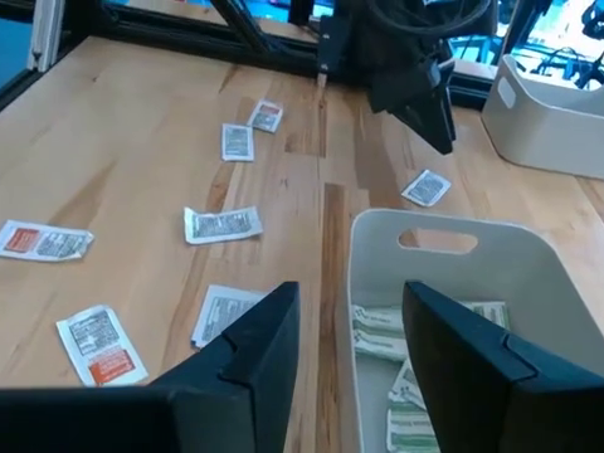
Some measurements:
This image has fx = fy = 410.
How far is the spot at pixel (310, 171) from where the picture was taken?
40.9 cm
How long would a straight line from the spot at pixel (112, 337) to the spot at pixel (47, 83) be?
32.8 cm
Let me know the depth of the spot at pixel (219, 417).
4.6 cm
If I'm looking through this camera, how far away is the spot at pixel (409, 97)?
31.7 cm
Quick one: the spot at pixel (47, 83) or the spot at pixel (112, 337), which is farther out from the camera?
the spot at pixel (47, 83)
